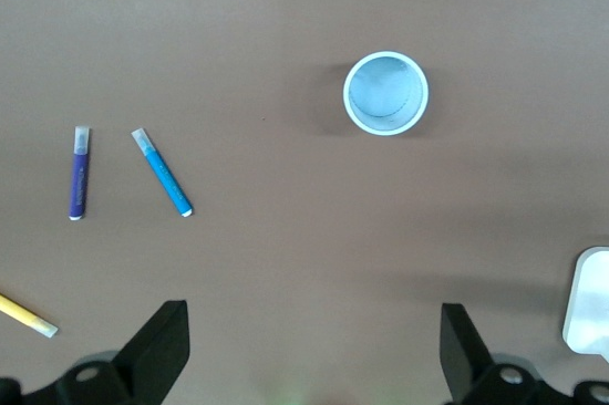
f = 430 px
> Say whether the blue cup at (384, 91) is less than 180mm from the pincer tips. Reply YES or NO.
NO
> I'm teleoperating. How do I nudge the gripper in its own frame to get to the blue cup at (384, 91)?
right: 61mm, up: 99mm and forward: 399mm
